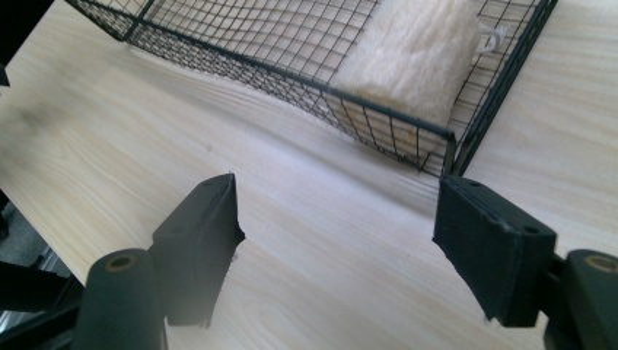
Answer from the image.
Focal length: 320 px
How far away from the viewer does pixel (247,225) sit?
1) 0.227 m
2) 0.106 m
1) 0.227 m
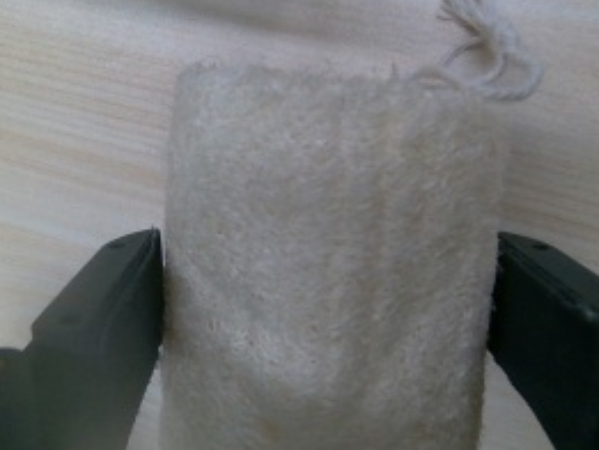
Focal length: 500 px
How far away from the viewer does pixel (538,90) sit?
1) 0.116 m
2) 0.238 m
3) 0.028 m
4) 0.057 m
1) 0.116 m
